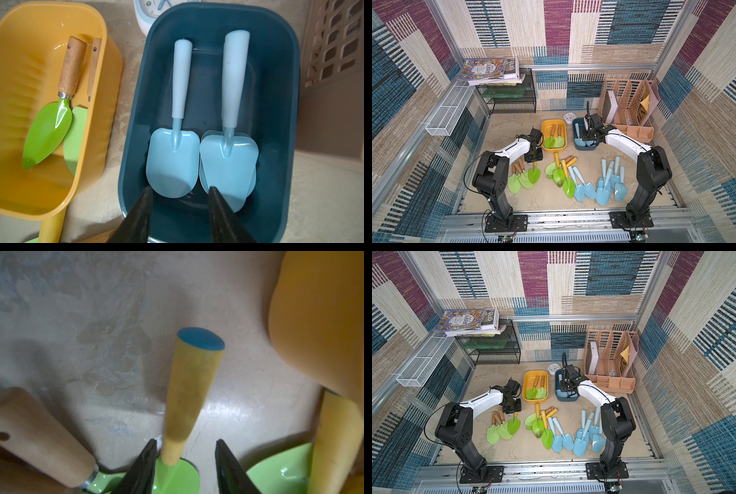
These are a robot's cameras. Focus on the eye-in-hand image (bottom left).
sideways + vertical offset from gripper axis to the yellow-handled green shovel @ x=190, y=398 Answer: Left 0 millimeters; up 41 millimeters
